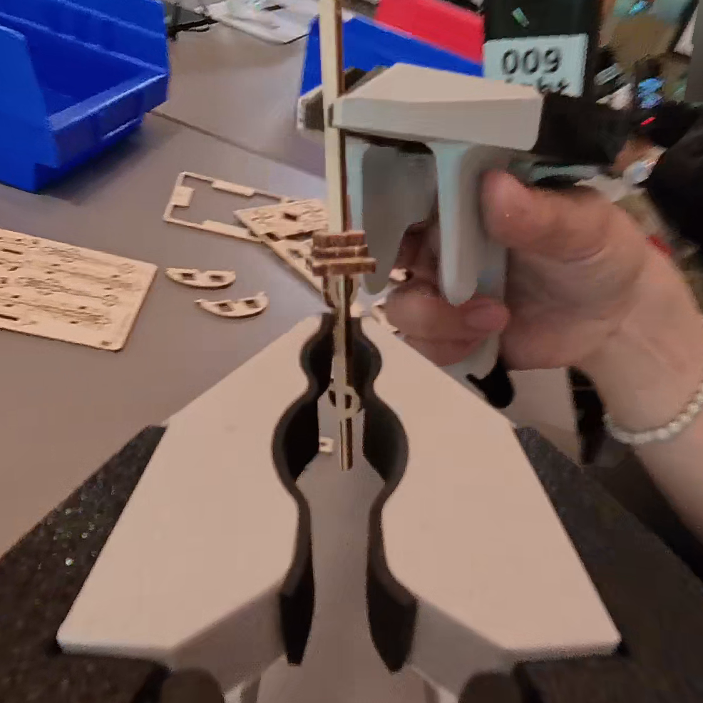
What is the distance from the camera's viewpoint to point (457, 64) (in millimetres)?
843

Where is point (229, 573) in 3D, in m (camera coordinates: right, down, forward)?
(-0.015, 0.028, 0.071)

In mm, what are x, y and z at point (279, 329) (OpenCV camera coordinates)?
(-47, -13, 364)

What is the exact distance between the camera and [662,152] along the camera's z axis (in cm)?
122.8

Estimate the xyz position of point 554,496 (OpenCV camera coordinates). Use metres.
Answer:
(0.029, 0.021, 0.083)

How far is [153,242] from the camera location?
39.8 centimetres

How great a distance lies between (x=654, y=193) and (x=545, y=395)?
90.2cm

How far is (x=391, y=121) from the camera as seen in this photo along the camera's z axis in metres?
0.131

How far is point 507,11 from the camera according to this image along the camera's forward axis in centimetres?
23.6

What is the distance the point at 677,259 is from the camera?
1141 millimetres

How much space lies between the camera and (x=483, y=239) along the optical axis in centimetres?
18.3

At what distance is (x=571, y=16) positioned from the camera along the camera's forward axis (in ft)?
0.744

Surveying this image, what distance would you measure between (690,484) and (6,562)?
0.319m

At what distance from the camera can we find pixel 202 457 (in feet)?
0.293
